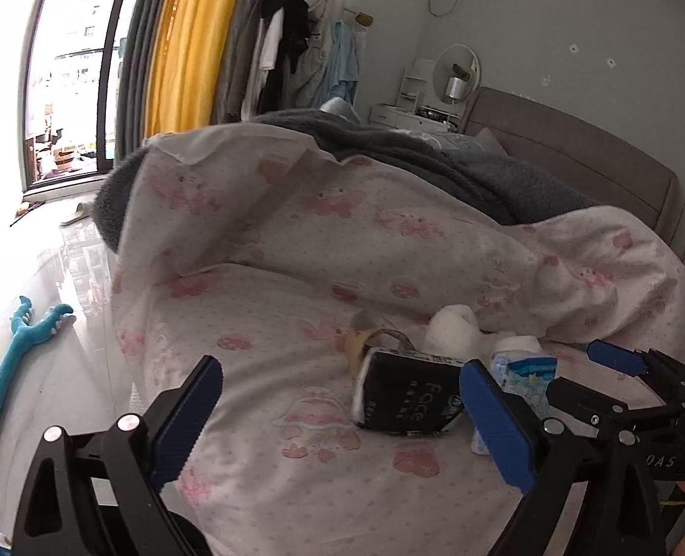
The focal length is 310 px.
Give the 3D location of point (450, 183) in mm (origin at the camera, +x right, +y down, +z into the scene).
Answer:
(156, -136, 408)

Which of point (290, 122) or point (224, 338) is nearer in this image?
point (224, 338)

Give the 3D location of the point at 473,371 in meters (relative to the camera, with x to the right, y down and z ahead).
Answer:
(0.049, 0.035, 0.104)

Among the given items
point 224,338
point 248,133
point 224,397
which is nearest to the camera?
point 224,397

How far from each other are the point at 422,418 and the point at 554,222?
1.087 ft

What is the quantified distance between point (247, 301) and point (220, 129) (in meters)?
0.167

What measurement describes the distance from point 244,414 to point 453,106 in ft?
8.224

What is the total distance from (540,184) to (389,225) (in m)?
0.250

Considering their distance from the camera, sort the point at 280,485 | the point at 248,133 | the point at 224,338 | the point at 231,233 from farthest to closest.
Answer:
the point at 231,233
the point at 248,133
the point at 224,338
the point at 280,485

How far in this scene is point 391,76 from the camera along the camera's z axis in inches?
86.23

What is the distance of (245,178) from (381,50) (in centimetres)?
249.6

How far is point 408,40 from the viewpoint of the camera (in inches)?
80.37

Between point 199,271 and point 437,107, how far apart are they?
97.26 inches

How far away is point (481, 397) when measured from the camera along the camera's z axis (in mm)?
95

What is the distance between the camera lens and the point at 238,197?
26.9 centimetres

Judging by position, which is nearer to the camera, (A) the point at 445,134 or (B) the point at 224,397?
(B) the point at 224,397

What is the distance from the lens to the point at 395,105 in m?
2.368

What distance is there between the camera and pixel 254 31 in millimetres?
1230

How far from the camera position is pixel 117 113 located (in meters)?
1.141

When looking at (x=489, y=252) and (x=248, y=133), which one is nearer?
(x=248, y=133)

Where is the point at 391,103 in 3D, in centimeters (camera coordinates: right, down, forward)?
(43.1, -152.1, 234.1)

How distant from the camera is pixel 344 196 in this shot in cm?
32.9

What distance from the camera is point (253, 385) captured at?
200 mm
